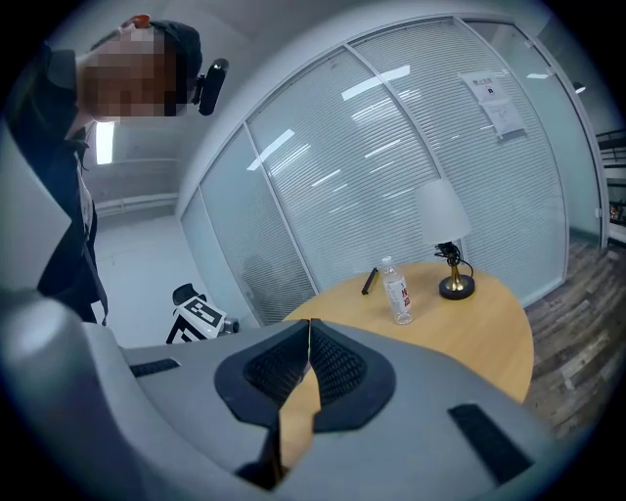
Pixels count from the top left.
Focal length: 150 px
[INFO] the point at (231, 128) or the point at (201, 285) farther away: the point at (201, 285)
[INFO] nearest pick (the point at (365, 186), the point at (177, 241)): the point at (365, 186)
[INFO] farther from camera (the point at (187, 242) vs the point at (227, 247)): the point at (187, 242)
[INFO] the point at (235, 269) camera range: 1.69 metres
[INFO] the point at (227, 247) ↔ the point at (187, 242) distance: 1.38 metres
